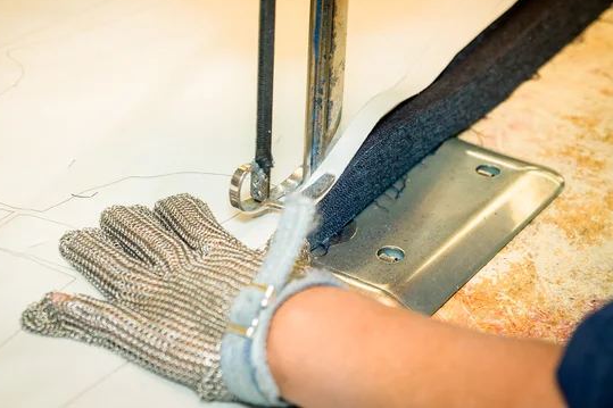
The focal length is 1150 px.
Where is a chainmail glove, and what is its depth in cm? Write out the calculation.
Location: (163, 294)
Endpoints: (63, 256), (265, 333)
Size in the image = √((265 - 63)² + (333 - 256)²) = 216 px
Real size ≈ 17.0 cm
Depth = focal length × real size / size in the image = 1150 × 17.0 / 216 = 90.5 cm
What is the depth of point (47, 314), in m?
0.906
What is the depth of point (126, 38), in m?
1.307
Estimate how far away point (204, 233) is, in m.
0.953
